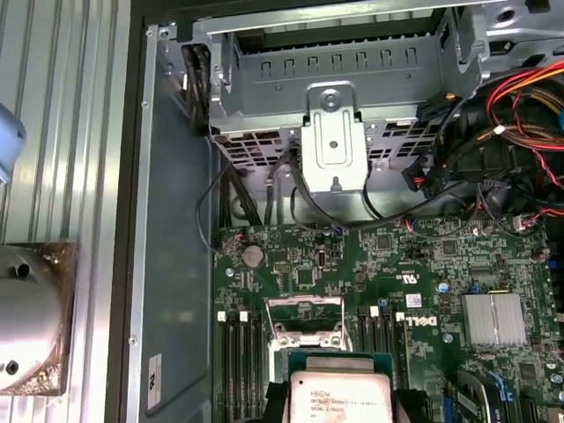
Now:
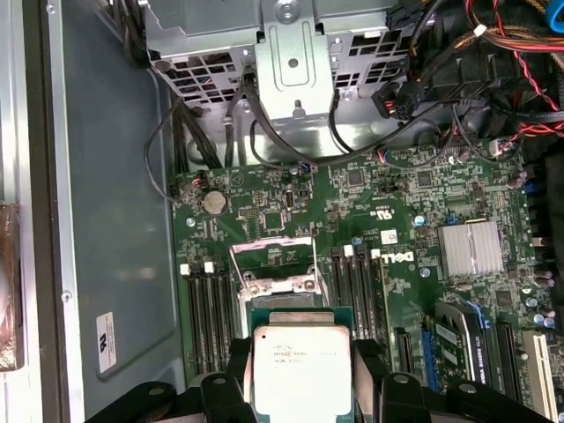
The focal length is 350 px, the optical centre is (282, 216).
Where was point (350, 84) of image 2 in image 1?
[382, 156]
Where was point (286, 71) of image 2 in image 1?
[327, 151]
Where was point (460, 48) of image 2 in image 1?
[482, 140]
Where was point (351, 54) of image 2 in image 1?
[384, 135]
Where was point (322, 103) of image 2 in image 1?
[357, 180]
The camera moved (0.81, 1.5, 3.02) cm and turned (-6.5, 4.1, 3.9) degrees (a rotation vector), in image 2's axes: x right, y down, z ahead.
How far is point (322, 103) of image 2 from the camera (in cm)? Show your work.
In image 1: (357, 180)
Lens distortion: small
With the camera's turn undone = (357, 180) rotated by (6.5, -4.1, -3.9) degrees = (328, 136)
Shift in y = 136 - 103 = 33 px
Pixels from centre = 136 - 216 = -80 px
Depth = (focal length * move down - pixels from centre * move ahead) / shift = (350 * 1.5 - (-80) * 3.02) / 33 = (525 - (-241.6)) / 33 = 766.6 / 33 = 23.2 cm
